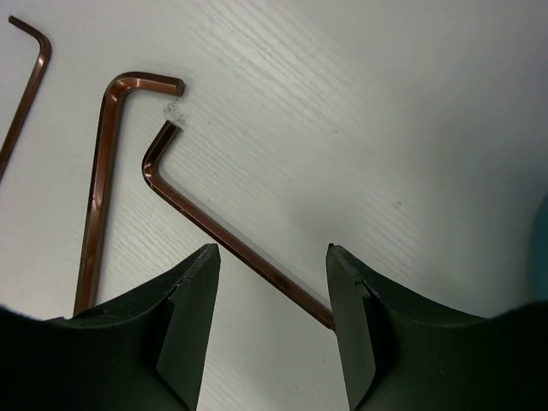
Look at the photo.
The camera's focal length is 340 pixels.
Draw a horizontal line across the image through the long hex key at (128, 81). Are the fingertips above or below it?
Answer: below
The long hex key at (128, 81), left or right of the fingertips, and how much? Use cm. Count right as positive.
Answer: -8.4
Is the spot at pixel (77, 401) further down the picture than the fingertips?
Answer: yes
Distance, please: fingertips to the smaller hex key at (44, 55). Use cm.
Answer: 18.7
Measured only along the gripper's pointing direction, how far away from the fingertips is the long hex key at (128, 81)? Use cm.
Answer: 10.1
